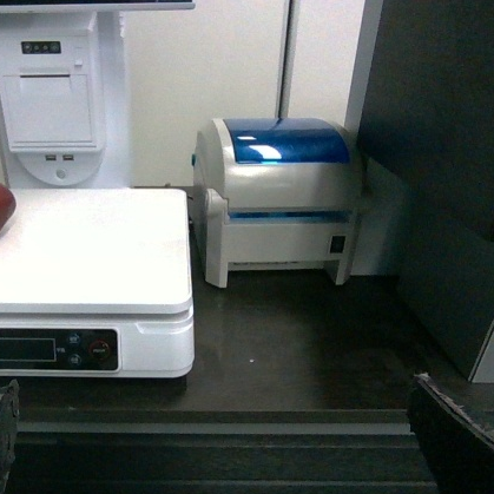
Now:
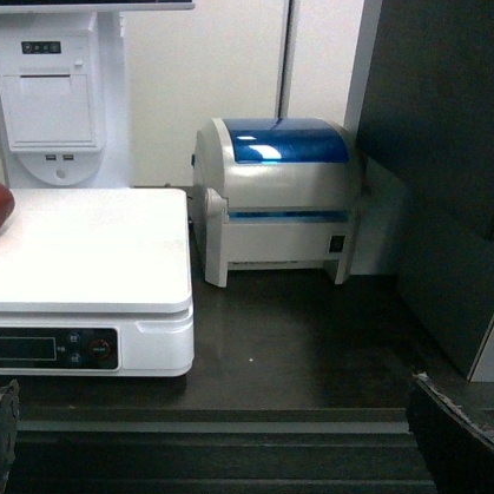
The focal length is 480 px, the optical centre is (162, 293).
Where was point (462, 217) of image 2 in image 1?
[464, 218]
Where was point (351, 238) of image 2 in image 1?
[352, 239]
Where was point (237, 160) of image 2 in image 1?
[237, 161]
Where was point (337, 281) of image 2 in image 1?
[338, 281]
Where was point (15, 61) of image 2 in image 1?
[15, 62]
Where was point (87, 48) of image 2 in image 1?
[87, 48]
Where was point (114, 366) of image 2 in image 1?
[114, 367]
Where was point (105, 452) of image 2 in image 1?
[105, 453]
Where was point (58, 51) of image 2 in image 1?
[58, 51]
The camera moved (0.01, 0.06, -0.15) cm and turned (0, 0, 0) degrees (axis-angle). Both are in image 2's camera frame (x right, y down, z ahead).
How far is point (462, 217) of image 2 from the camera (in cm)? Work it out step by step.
Match in image 1: (464, 218)
Lens distortion: small
With the camera's turn undone = (464, 218) rotated by (0, 0, 0) degrees = (464, 218)
Parallax in x = 464 - 462 = 2 px, too small to triangulate
Depth by eye ≈ 33.1 cm
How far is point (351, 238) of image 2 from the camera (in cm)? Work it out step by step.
Match in image 1: (352, 239)
Lens distortion: small
With the camera's turn undone = (352, 239) rotated by (0, 0, 0) degrees = (352, 239)
Parallax in x = 352 - 351 = 1 px, too small to triangulate
Depth by eye ≈ 54.3 cm
